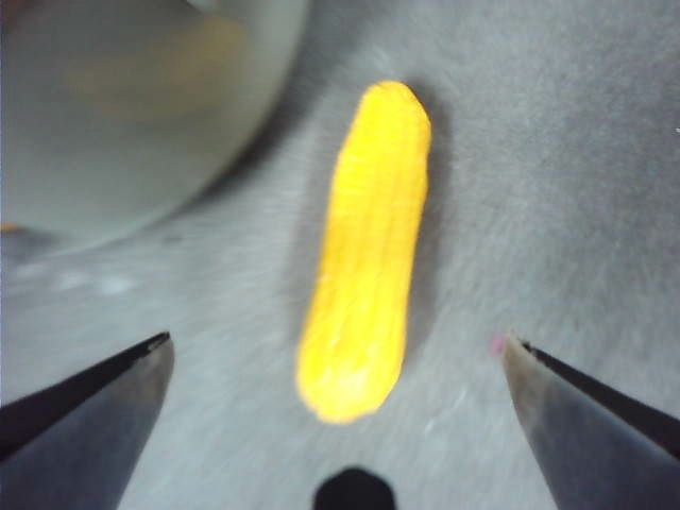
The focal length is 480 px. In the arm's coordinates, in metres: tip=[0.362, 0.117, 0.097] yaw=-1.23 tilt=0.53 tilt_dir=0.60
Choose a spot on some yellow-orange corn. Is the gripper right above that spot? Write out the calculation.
Yellow-orange corn: at (351, 355)
Spot straight below the gripper: (366, 340)
Gap right in the picture ≈ -0.005 m
Gap up in the picture ≈ -0.006 m
Picture right, in the arm's axes = (cos(yaw), sin(yaw)) = (cos(-1.23), sin(-1.23)) = (0.334, -0.942)
Picture up, in the arm's axes = (-sin(yaw), cos(yaw)) = (0.942, 0.334)
Move = gap right × picture right + gap up × picture up = -0.005 × (0.334, -0.942) + (-0.006) × (0.942, 0.334) = (-0.007, 0.003) m
New position = tip + move = (0.362, 0.117) + (-0.007, 0.003) = (0.355, 0.120) m
Length of the move = √((-0.007)² + 0.003²) = 0.008 m
Lined up (within 0.02 m)? 0.008 < 0.02, so yes
